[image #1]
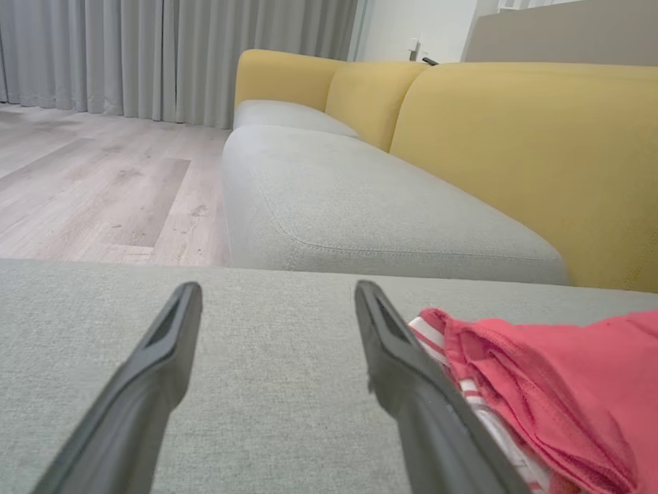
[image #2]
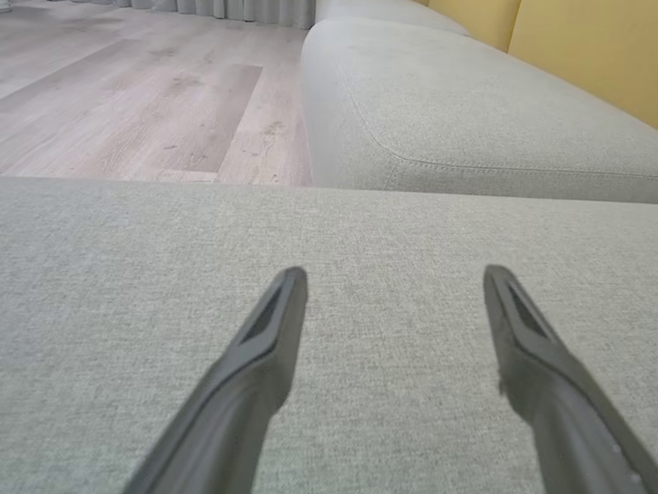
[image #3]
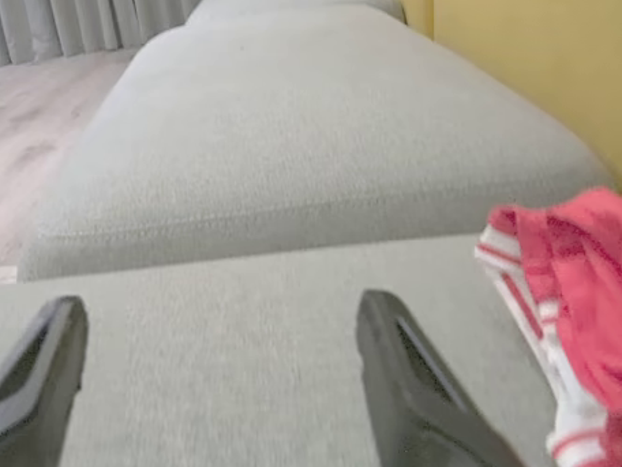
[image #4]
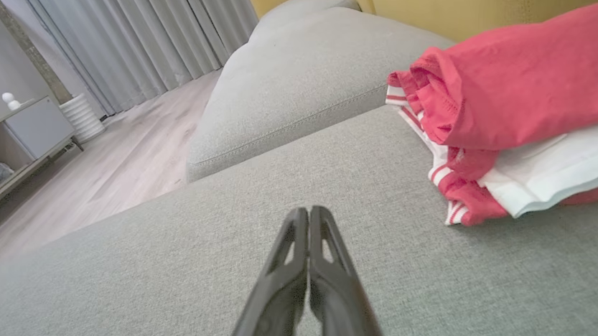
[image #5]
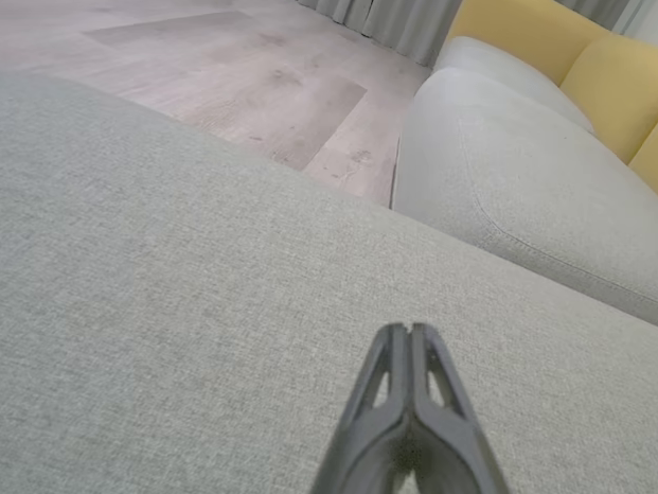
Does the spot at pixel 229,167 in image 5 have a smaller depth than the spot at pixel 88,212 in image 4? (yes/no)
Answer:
Yes
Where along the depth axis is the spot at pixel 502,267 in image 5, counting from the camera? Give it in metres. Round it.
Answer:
0.4 metres
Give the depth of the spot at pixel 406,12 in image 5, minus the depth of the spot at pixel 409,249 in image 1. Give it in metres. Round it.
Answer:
2.8 metres
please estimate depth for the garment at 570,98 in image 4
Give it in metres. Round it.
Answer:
0.2 metres
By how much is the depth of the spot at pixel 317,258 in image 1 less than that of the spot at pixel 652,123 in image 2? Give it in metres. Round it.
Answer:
0.2 metres
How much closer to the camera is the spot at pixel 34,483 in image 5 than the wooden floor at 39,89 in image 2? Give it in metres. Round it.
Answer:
1.4 metres
